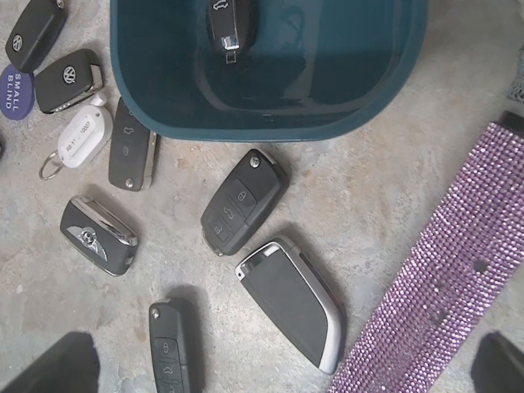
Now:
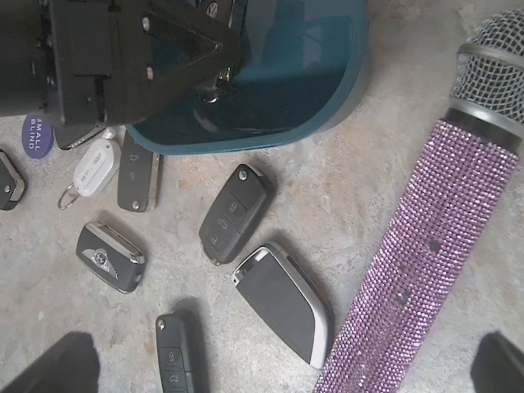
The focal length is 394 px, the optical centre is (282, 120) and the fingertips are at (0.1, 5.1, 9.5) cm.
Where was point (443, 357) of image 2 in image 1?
[464, 371]
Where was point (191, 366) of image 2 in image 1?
[187, 359]
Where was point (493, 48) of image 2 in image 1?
out of view
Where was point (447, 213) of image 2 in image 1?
[497, 231]
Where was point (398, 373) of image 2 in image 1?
[422, 392]
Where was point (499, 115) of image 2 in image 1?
out of view
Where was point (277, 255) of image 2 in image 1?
[288, 251]
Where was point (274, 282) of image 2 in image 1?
[284, 280]
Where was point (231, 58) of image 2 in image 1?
[244, 26]
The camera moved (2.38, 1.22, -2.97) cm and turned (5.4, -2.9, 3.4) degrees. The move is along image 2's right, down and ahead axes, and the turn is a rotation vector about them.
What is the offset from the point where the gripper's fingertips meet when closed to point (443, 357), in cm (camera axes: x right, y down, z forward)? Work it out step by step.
Match in image 1: (464, 371)
Lens distortion: small
Corrected for the turn = (464, 371) rotated by (-5.4, 2.9, -3.4) degrees = (520, 421)
Disparity in x = 520 - 443 = 77 px
Pixels from centre = 520 - 282 = 238 px
Depth = (focal length * move right - pixels from centre * move ahead) / disparity = (394 * 2.38 - 238 * (-2.97)) / 77 = (937.72 - (-706.86)) / 77 = 1644.58 / 77 = 21.4 cm
Right of the camera: about 8.7 cm
Down from the camera: about 12.1 cm
Offset = (right, down, depth) - fingertips = (8.7, 12.1, 21.4) - (0.1, 5.1, 9.5) = (8.6, 7.0, 11.9) cm
Would the fingertips close on that exact spot? no
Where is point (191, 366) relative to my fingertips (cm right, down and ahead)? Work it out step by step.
Match in image 1: (187, 359)
Lens distortion: small
Corrected for the turn = (187, 359) rotated by (-5.4, 2.9, -3.4) degrees = (219, 415)
Disparity in y = 415 - 366 = 49 px
Pixels from centre = 415 - 120 = 295 px
Depth = (focal length * move down - pixels from centre * move ahead) / disparity = (394 * 1.22 - 295 * (-2.97)) / 49 = (480.68 - (-876.15)) / 49 = 1356.83 / 49 = 27.7 cm
Right of the camera: about -6.4 cm
Down from the camera: about 16.1 cm
Offset = (right, down, depth) - fingertips = (-6.4, 16.1, 27.7) - (0.1, 5.1, 9.5) = (-6.5, 11.0, 18.2) cm
Would the fingertips close on that exact spot? no
